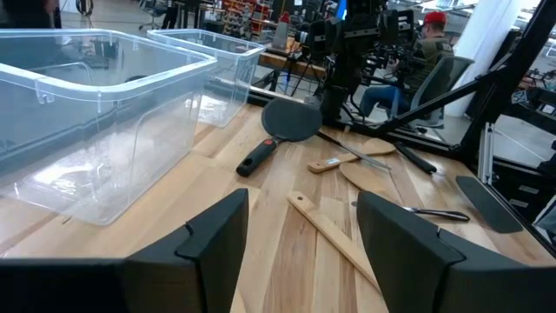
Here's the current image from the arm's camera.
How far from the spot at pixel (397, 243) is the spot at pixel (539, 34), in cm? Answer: My estimate is 83.2 centimetres.
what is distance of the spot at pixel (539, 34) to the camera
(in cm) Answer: The depth is 62.5 centimetres.
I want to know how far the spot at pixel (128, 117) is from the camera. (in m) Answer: Approximately 0.272 metres.
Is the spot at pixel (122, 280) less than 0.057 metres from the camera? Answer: yes
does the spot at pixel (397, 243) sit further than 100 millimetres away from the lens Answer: no
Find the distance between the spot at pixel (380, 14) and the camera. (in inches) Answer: I'd estimate 19.7 inches.
